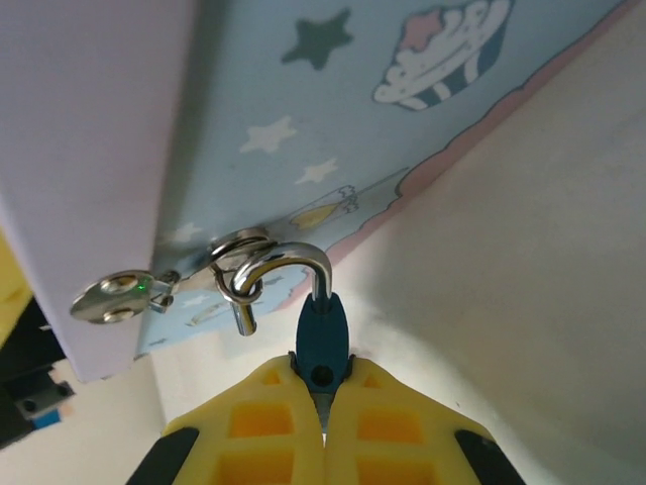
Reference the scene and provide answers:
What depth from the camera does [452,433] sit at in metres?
0.06

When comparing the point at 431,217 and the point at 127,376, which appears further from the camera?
the point at 127,376

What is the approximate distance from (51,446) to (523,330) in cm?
69.2

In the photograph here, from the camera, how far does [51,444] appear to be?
21.86 inches

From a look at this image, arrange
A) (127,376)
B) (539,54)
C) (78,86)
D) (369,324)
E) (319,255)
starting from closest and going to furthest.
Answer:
(78,86) → (539,54) → (319,255) → (369,324) → (127,376)

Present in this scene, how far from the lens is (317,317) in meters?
0.09

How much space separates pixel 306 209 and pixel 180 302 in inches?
1.74

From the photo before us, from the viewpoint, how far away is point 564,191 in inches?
2.55

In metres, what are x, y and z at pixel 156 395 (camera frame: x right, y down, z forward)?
(-0.262, 0.244, 0.628)

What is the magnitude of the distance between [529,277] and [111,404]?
0.68 m

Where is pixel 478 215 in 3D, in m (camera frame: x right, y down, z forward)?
(0.032, -0.005, 0.079)

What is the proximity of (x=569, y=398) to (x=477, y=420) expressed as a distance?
0.02 meters

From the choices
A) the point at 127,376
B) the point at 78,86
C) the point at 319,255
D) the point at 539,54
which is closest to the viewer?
the point at 78,86

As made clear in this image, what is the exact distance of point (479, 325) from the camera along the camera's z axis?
0.276ft

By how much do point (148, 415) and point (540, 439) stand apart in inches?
26.45

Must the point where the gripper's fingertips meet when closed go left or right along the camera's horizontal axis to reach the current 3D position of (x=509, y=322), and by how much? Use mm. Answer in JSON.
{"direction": "right", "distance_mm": 36}

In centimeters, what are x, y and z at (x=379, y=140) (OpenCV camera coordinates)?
(0.9, -1.7, 6.5)

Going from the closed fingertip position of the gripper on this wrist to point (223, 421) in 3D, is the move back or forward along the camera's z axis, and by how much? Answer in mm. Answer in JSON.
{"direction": "back", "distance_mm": 28}

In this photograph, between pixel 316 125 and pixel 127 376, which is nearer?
pixel 316 125

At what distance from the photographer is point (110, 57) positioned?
35mm

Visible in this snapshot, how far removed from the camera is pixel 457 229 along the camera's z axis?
8.4 cm

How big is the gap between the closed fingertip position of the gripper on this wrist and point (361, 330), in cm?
3.0

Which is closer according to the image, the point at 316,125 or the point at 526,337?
the point at 316,125

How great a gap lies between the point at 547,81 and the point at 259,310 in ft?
0.37

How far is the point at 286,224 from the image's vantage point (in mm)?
82

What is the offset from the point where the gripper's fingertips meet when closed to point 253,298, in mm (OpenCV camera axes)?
(-16, -22, -9)

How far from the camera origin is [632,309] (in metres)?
0.06
